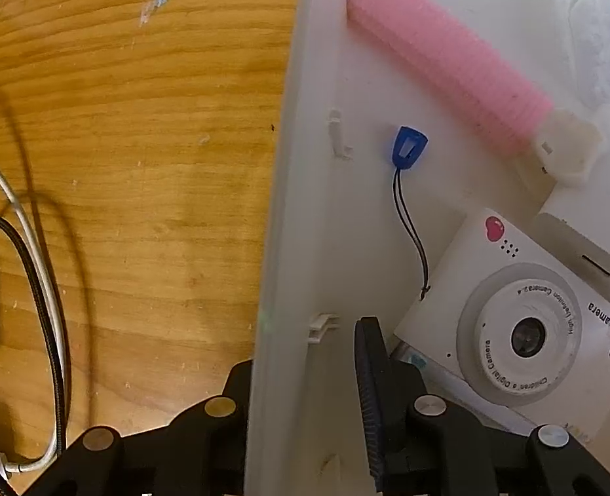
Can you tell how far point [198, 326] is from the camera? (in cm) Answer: 14.4 centimeters
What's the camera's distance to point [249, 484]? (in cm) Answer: 6.3 centimeters
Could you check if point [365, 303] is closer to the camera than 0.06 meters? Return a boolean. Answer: false
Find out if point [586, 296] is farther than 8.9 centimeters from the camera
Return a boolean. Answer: true
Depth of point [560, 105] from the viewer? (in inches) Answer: 5.3 inches
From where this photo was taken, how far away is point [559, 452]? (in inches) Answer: 2.3 inches
